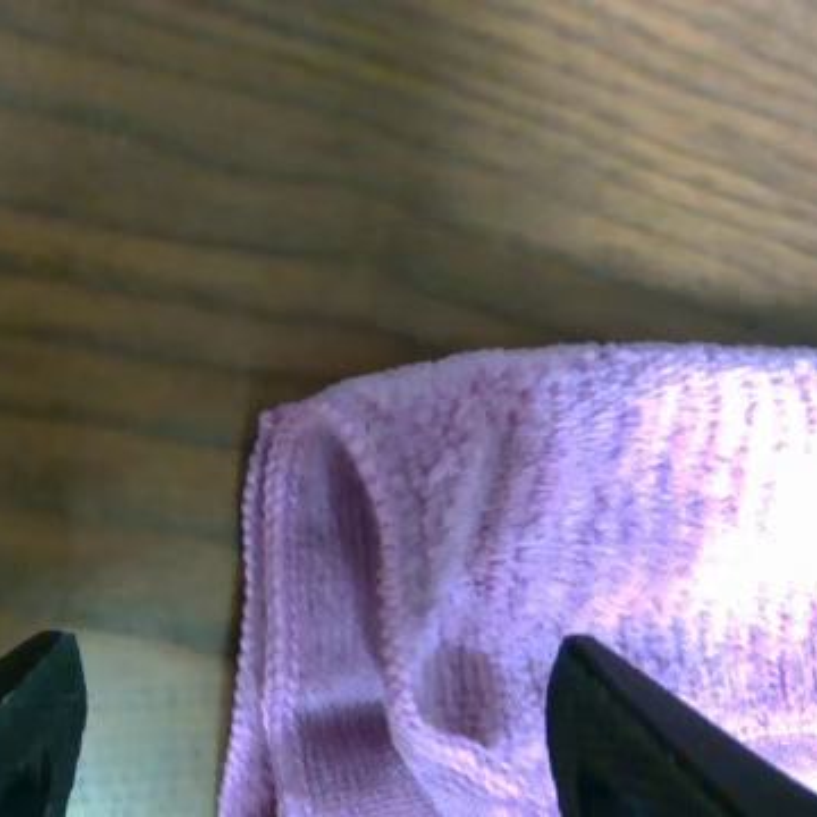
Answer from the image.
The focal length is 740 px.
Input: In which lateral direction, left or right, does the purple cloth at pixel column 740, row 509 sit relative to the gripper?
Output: Right.
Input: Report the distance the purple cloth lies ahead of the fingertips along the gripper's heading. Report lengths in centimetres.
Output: Approximately 5.0 cm.
